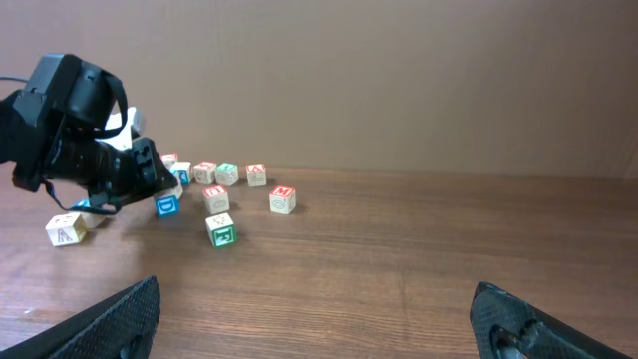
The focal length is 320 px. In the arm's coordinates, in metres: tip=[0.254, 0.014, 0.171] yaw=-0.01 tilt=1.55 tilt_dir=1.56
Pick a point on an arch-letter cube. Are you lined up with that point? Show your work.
Arch-letter cube: pixel (284, 193)
Spot straight below the gripper: below the picture
Error right in the picture ≈ -0.048 m
Error up in the picture ≈ 0.355 m
Picture right, in the arm's axes = (cos(yaw), sin(yaw)) = (cos(-0.01), sin(-0.01)) = (1.000, -0.010)
Picture up, in the arm's axes = (-sin(yaw), cos(yaw)) = (0.010, 1.000)
Move = error right × picture right + error up × picture up = -0.048 × (1.000, -0.010) + 0.355 × (0.010, 1.000) = (-0.044, 0.355) m
New position = tip + move = (0.254, 0.014) + (-0.044, 0.355) = (0.210, 0.369) m
Length of the move = √((-0.044)² + 0.355²) = 0.358 m
Lined up (within 0.02 m)? 0.358 ≥ 0.02, so no
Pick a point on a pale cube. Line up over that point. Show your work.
Pale cube: pixel (65, 227)
Spot straight below the gripper: below the picture
Error right in the picture ≈ -0.319 m
Error up in the picture ≈ 0.268 m
Picture right, in the arm's axes = (cos(yaw), sin(yaw)) = (cos(-0.01), sin(-0.01)) = (1.000, -0.010)
Picture up, in the arm's axes = (-sin(yaw), cos(yaw)) = (0.010, 1.000)
Move = error right × picture right + error up × picture up = -0.319 × (1.000, -0.010) + 0.268 × (0.010, 1.000) = (-0.316, 0.271) m
New position = tip + move = (0.254, 0.014) + (-0.316, 0.271) = (-0.062, 0.285) m
Length of the move = √((-0.316)² + 0.271²) = 0.416 m
Already lined up (within 0.02 m)? 0.416 ≥ 0.02, so no
